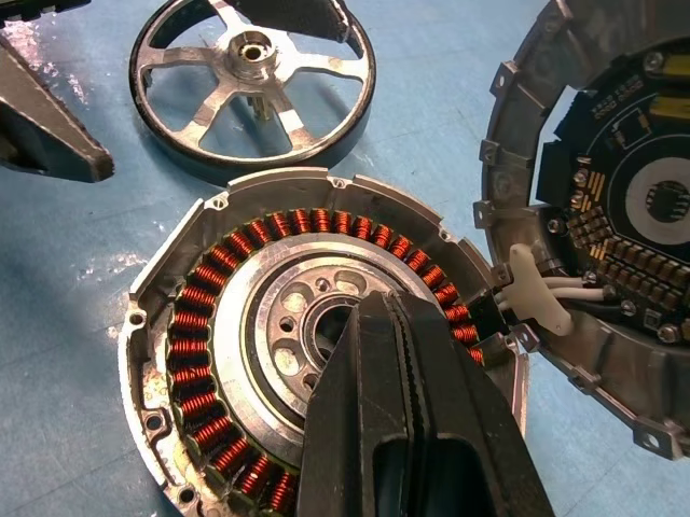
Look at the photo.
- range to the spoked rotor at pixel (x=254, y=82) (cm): 15
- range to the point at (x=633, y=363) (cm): 9
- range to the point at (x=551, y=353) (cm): 11
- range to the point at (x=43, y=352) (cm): 11
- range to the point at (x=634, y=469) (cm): 14
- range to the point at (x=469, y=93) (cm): 22
